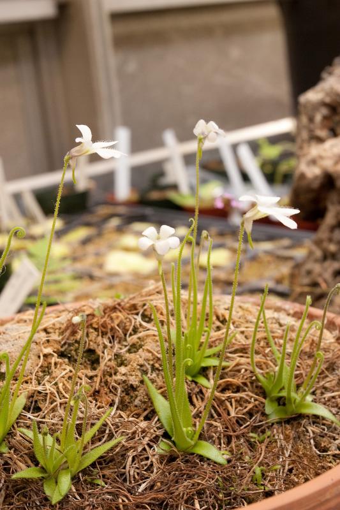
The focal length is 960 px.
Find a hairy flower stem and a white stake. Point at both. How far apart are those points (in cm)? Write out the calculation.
Hairy flower stem: pixel (39, 296), depth: about 30.4 cm
White stake: pixel (123, 164), depth: about 90.3 cm
Offset across the image: about 9.8 cm
Depth offset = 90.3 - 30.4 = 59.9 cm
Straight-line distance = sqrt(offset across the image^2 + depth offset^2) = sqrt(9.8^2 + 59.9^2) = 60.7 cm
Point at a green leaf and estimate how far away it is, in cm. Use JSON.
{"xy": [160, 406], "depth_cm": 33.4}
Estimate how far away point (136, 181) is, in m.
1.134
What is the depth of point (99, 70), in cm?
106.2
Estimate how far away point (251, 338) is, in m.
0.379
